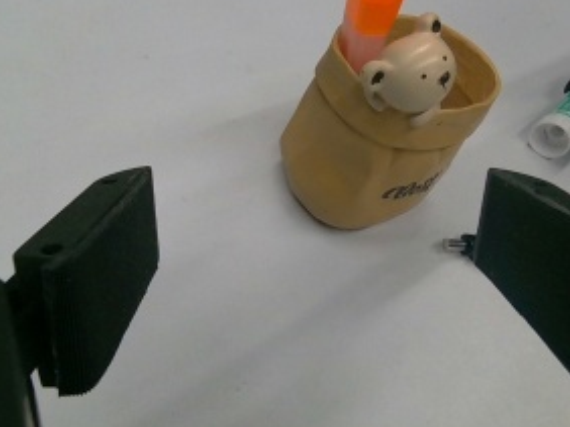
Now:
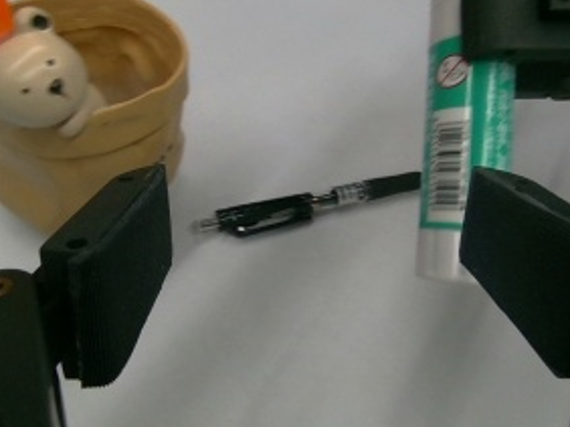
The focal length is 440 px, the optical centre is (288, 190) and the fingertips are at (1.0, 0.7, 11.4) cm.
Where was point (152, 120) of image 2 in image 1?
[462, 132]
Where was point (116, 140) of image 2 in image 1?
[434, 141]
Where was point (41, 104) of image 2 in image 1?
[427, 90]
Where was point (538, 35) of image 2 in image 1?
out of view
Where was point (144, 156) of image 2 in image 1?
[435, 165]
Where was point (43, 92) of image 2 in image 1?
[435, 80]
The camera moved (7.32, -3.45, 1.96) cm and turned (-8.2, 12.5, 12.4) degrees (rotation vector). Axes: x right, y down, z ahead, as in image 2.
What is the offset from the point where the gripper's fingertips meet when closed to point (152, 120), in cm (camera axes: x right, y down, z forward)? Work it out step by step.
In image 1: (462, 132)
Lens distortion: small
With the camera's turn undone = (462, 132) rotated by (8.2, -12.5, -12.4) degrees = (340, 46)
Shift in x = 340 - 152 = 188 px
Pixels from centre = 340 - 288 = 52 px
Depth = (focal length * move right - pixels from centre * move ahead) / shift = (440 * 7.32 - 52 * 1.96) / 188 = (3220.8 - 101.92) / 188 = 3118.88 / 188 = 16.6 cm
Right of the camera = (x - centre x) * depth / focal length = (152 - 288) * 16.6 / 440 = -5.1 cm
Down from the camera = (y - centre y) * depth / focal length = (120 - 190) * 16.6 / 440 = -2.6 cm
Offset = (right, down, depth) - fingertips = (-5.1, -2.6, 16.6) - (1.0, 0.7, 11.4) = (-6.1, -3.3, 5.2) cm
If I closed now, would that point be between the fingertips? no
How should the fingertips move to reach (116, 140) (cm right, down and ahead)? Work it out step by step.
In image 1: (434, 141)
Lens distortion: small
With the camera's turn undone = (434, 141) rotated by (8.2, -12.5, -12.4) degrees = (316, 60)
Shift in x = 316 - 116 = 200 px
Pixels from centre = 316 - 288 = 28 px
Depth = (focal length * move right - pixels from centre * move ahead) / shift = (440 * 7.32 - 28 * 1.96) / 200 = (3220.8 - 54.88) / 200 = 3165.92 / 200 = 15.8 cm
Right of the camera = (x - centre x) * depth / focal length = (116 - 288) * 15.8 / 440 = -6.2 cm
Down from the camera = (y - centre y) * depth / focal length = (140 - 190) * 15.8 / 440 = -1.8 cm
Offset = (right, down, depth) - fingertips = (-6.2, -1.8, 15.8) - (1.0, 0.7, 11.4) = (-7.2, -2.5, 4.4) cm
If I closed now, would that point be between the fingertips? no
